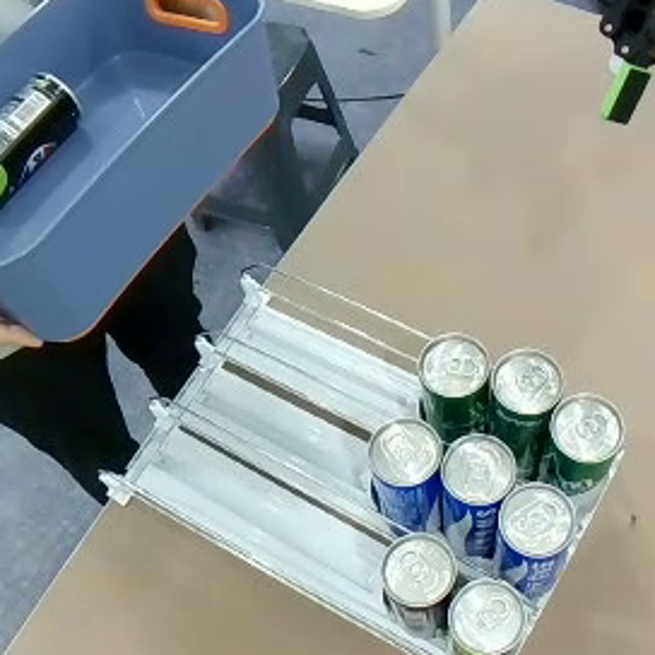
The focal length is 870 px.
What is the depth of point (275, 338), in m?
0.798
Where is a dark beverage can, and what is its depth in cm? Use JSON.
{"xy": [420, 569], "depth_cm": 57.5}
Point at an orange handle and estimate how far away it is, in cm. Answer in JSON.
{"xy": [174, 8], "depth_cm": 61.0}
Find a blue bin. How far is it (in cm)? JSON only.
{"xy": [44, 256], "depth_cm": 49.9}
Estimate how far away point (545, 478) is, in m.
0.629
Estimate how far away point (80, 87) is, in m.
0.663
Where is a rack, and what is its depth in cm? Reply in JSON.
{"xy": [254, 456], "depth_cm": 75.8}
